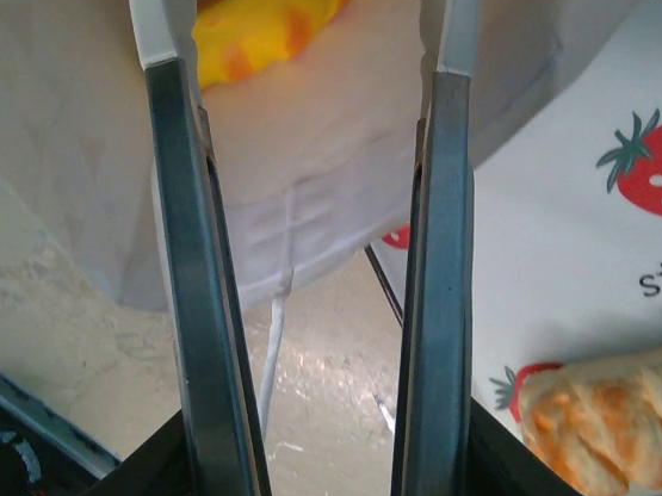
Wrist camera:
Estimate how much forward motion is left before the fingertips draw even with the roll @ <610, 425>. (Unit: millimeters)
81 millimeters

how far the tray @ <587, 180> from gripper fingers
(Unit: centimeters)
21 centimeters

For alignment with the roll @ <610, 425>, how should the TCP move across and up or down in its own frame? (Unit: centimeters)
right 13 centimeters, then down 9 centimeters

